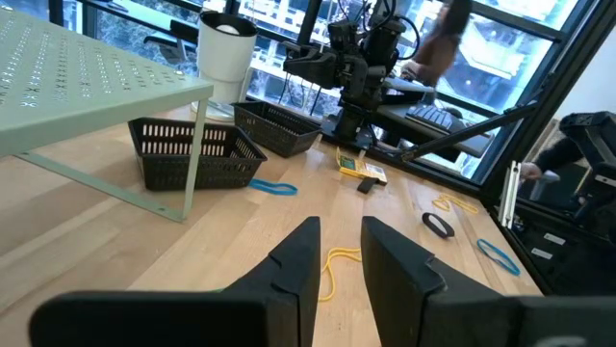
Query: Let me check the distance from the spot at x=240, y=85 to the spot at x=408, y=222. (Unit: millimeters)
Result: ~416 mm
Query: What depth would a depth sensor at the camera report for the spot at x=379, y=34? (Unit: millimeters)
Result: Approximately 558 mm.
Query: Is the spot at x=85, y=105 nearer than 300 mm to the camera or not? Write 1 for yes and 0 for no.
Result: 1
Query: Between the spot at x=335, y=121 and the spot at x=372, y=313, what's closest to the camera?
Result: Closer: the spot at x=372, y=313
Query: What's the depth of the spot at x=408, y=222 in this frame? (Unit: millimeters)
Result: Approximately 515 mm.
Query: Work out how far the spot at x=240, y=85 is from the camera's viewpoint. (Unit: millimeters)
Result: Close to 628 mm.
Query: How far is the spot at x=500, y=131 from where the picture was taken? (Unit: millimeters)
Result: I'd say 788 mm.
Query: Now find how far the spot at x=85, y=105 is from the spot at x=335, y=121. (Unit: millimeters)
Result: Roughly 669 mm.
